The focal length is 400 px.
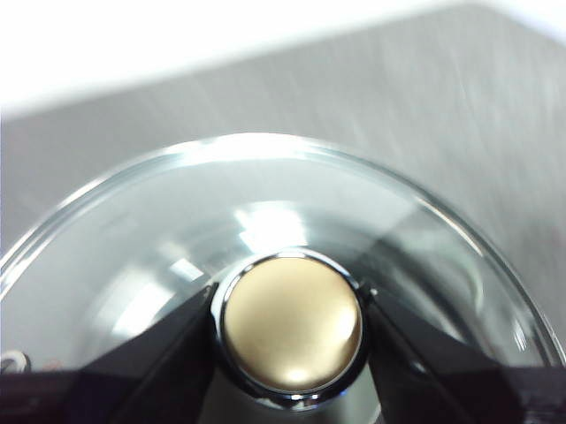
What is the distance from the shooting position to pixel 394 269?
180 millimetres

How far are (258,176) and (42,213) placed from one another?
0.388 meters

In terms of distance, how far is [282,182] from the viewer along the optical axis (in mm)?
200

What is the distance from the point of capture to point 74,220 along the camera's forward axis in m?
0.176

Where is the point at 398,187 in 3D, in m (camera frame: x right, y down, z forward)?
(0.054, -0.012, 0.199)

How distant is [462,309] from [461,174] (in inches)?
16.35

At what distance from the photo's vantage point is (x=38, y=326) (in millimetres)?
160

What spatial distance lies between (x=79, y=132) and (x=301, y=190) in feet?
1.594

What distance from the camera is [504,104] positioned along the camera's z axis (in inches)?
25.81

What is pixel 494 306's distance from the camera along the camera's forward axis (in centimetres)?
16.5

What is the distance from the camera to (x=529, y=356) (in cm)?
15.4

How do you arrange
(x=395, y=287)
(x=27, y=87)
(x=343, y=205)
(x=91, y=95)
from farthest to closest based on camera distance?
(x=91, y=95) > (x=27, y=87) > (x=343, y=205) > (x=395, y=287)

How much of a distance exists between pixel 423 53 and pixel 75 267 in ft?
2.457

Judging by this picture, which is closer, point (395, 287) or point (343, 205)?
point (395, 287)

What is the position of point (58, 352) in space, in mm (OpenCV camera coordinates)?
(-90, 55, 158)

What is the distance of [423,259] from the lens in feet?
0.591

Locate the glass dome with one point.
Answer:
[266,213]

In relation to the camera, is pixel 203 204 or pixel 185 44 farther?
pixel 185 44
